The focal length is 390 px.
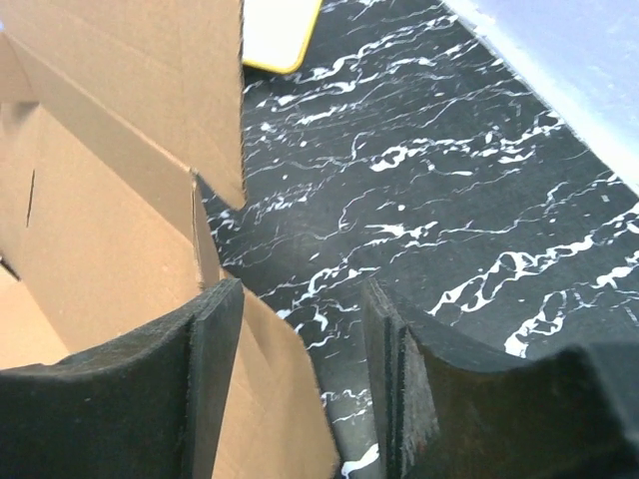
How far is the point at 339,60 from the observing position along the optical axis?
0.501 metres

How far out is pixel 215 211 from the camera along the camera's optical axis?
0.405m

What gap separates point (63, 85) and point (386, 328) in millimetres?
266

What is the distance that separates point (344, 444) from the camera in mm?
279

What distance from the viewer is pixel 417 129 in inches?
16.66

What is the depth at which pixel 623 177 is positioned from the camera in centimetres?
35.8

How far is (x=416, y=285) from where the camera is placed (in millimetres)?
333

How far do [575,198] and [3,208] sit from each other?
0.560 m

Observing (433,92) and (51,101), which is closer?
(51,101)

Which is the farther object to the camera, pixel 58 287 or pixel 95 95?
pixel 58 287

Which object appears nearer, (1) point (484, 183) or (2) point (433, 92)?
(1) point (484, 183)

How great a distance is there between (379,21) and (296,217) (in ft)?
1.086

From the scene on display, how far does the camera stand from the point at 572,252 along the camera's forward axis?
329 mm

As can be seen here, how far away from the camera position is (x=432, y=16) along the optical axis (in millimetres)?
523

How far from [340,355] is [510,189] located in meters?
0.223

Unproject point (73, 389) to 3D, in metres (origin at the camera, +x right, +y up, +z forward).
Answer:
(-0.033, -0.020, 0.052)

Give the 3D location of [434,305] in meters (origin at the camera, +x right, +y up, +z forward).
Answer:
(0.094, -0.052, 0.322)

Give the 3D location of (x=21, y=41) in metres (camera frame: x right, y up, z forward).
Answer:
(-0.209, 0.141, 0.272)

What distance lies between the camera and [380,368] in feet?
0.370

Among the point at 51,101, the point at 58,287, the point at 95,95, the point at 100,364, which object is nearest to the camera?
the point at 100,364

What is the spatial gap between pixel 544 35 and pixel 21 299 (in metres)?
0.607

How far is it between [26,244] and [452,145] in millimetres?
435

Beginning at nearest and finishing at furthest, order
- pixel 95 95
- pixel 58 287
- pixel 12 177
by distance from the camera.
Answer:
1. pixel 95 95
2. pixel 58 287
3. pixel 12 177
